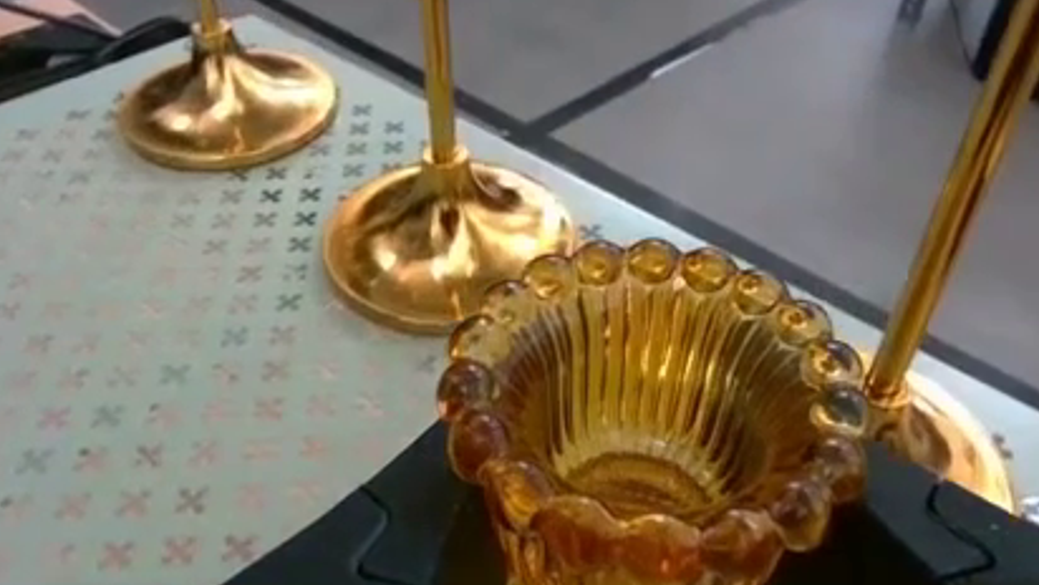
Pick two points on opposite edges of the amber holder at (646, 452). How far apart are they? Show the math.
Physical span ≈ 3.4 cm
Edges: (482, 491), (858, 491)
Apparent span = 858 − 482 = 376 px
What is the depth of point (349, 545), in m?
0.064
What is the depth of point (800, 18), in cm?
270.7
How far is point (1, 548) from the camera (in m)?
0.153
